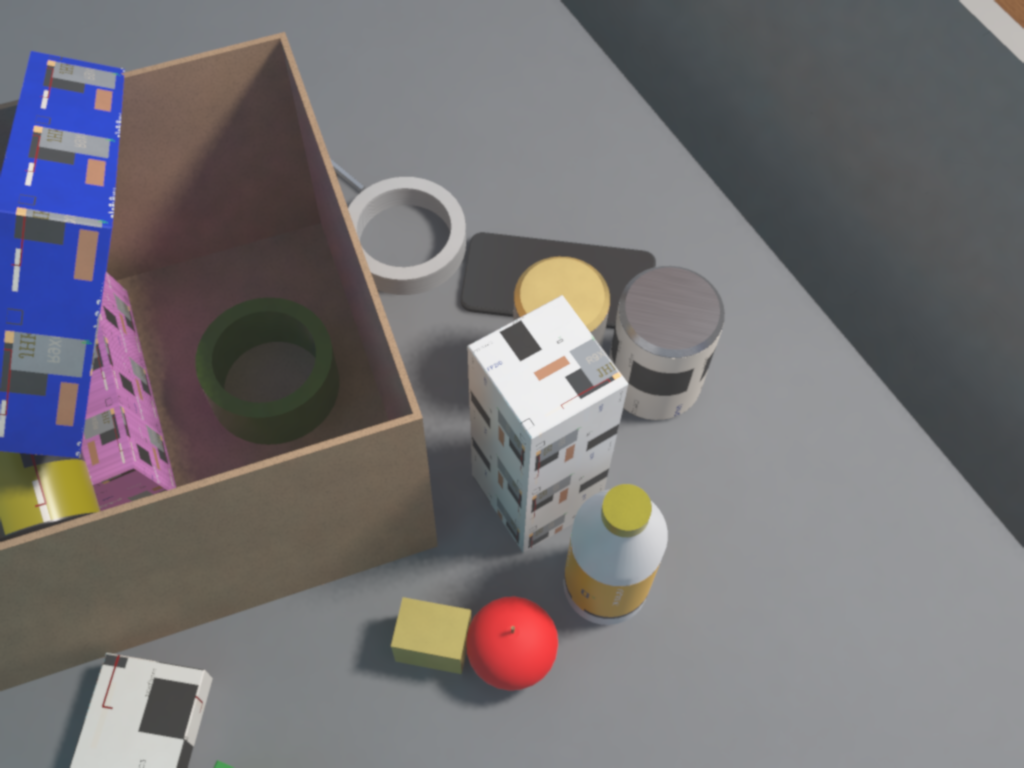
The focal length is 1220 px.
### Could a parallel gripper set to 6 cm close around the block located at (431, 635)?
Yep

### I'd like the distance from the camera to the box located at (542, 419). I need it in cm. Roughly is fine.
~71 cm

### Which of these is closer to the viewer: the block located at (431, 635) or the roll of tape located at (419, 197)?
The block

